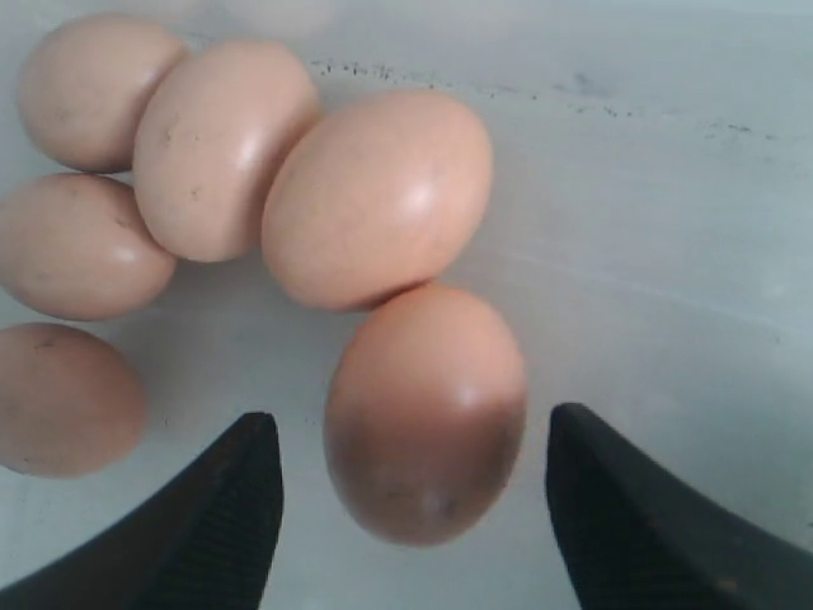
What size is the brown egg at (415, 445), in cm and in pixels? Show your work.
True span: about 5.0 cm
Endpoints: (384, 539), (466, 293)
Span in pixels = sqrt((466 - 384)^2 + (539 - 293)^2) = 259 px
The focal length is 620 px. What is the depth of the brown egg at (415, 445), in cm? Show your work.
Distance from the camera = focal length * true span / span in pixels = 620 * 5.0 / 259 = 12.0 cm
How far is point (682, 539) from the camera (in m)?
0.073
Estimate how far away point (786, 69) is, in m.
0.134
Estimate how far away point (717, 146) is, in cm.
14.0
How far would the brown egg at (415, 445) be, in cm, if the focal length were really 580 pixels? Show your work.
Distance from the camera = focal length * true span / span in pixels = 580 * 5.0 / 259 = 11.2 cm
